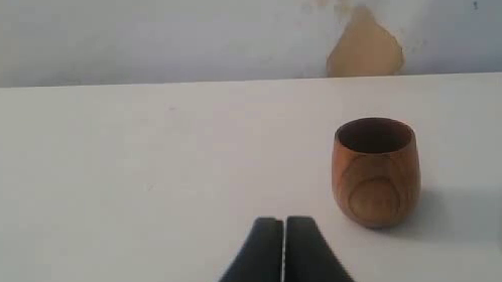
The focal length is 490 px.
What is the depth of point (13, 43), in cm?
83.0
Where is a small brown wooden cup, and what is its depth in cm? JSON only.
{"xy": [376, 167], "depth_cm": 38.7}
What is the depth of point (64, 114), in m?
0.71
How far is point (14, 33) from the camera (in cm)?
82.0
